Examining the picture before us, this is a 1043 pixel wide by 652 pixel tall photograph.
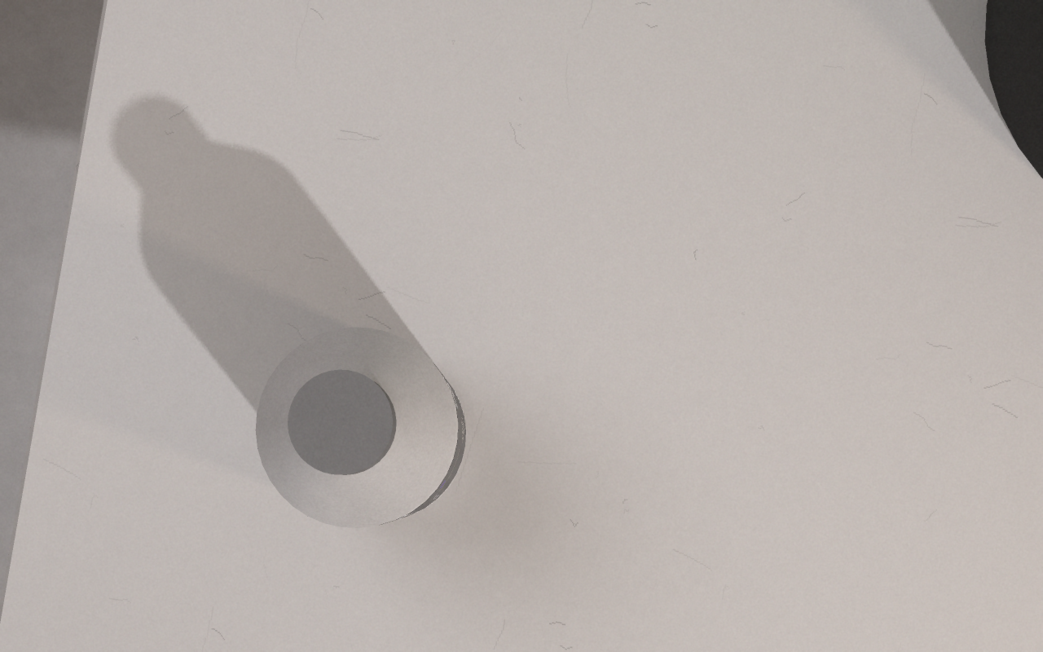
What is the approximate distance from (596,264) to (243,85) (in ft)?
0.49

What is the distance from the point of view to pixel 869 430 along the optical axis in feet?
1.91

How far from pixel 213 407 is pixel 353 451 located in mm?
155

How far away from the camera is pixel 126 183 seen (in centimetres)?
59.3

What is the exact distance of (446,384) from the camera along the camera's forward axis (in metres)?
0.49

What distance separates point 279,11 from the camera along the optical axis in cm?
59.9

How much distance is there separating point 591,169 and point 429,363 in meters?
0.14

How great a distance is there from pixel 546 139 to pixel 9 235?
30.51 inches

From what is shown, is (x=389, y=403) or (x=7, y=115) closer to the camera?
(x=389, y=403)

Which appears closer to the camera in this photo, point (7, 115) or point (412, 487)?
point (412, 487)

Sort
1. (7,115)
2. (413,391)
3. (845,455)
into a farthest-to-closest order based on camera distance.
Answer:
(7,115) → (845,455) → (413,391)

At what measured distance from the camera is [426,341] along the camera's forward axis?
587 millimetres

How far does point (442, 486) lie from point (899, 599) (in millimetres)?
183

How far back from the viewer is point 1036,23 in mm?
536

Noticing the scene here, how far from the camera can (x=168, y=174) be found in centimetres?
59.3

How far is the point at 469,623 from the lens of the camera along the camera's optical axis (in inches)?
22.70

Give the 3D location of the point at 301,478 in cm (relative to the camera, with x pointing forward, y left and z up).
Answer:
(47.2, 6.7, -4.6)

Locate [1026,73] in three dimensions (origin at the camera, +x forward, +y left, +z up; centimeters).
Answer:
(55.7, -18.0, 9.0)

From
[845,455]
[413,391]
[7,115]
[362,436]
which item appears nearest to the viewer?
[362,436]

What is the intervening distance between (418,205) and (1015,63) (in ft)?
0.74

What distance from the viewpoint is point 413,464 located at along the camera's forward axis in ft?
1.55

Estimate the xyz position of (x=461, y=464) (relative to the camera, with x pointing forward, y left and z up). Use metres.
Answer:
(0.582, 0.022, -0.052)
